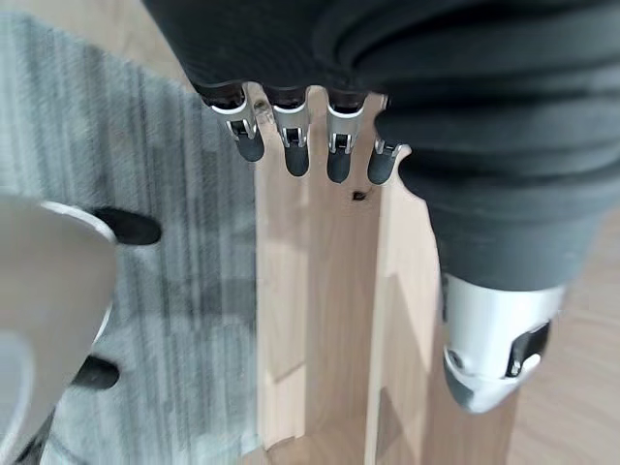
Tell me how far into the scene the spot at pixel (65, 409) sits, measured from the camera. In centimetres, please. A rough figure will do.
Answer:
58 centimetres
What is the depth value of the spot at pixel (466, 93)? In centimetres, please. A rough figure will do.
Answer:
5 centimetres
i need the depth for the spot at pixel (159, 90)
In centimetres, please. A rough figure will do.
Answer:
55 centimetres
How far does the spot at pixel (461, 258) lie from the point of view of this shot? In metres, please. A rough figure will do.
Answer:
0.06 metres
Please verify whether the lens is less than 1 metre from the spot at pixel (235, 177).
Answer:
Yes
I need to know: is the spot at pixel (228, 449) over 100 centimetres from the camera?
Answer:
No
